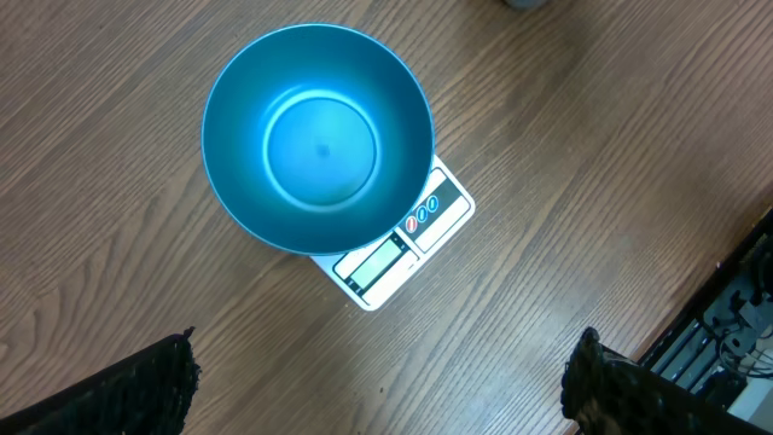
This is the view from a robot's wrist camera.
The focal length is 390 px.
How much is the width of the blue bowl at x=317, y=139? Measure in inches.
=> 6.6 inches
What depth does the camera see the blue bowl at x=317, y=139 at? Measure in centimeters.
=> 34.3 centimeters
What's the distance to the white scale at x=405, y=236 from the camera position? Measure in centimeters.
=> 37.9 centimeters
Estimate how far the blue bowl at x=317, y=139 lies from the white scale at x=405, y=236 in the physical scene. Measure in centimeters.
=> 12.2 centimeters
